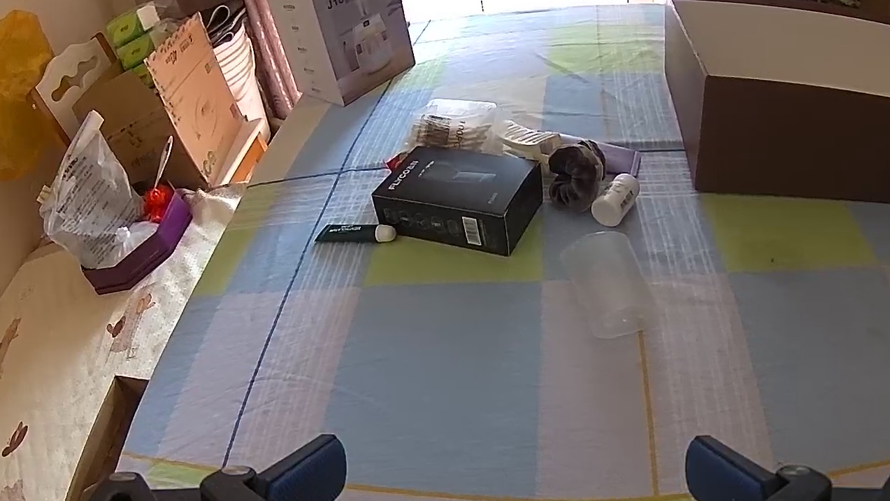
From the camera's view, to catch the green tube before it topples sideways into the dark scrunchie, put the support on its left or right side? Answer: right
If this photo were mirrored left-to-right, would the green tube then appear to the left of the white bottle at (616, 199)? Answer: no
